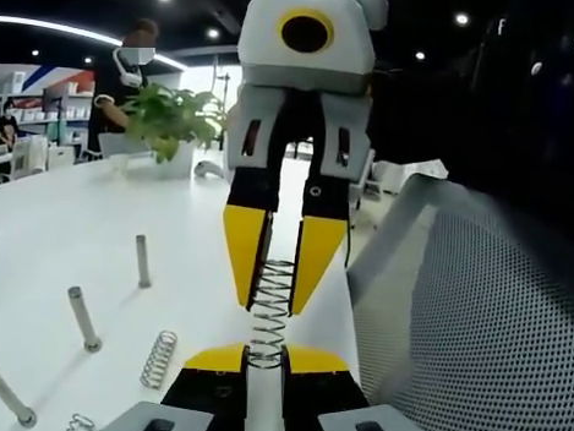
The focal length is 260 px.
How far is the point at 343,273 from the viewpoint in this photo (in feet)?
1.117

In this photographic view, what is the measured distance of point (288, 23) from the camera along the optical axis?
10.5cm

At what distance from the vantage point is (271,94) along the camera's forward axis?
0.148 m

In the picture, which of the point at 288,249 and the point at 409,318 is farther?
the point at 288,249

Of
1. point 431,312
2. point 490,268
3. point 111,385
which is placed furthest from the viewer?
point 431,312

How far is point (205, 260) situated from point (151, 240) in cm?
10.1

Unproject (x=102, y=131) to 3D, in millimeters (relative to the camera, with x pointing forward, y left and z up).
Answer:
(1162, 1053, 498)

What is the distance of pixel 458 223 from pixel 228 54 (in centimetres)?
551.8

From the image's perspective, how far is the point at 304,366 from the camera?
0.081 m

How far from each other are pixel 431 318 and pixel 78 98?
217.98 inches

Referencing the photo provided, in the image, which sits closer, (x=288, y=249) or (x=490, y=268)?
(x=490, y=268)

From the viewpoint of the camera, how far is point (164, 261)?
300 mm

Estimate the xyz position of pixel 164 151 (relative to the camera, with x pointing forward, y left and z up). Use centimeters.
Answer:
(72.5, 37.6, 20.3)

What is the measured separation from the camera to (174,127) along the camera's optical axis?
0.731 metres

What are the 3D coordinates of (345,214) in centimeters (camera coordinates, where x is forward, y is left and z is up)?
(12.1, -2.8, 0.0)

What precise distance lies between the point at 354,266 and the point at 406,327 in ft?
0.505

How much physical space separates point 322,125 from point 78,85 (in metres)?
5.537

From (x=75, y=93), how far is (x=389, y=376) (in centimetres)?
558.2

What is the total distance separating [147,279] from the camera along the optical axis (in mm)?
240

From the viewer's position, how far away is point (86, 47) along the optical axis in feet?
9.576

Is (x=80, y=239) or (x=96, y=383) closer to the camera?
(x=96, y=383)

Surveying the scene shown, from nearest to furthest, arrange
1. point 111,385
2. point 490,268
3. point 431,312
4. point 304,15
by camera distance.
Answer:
point 304,15 → point 111,385 → point 490,268 → point 431,312

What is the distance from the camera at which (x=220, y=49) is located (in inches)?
165.18
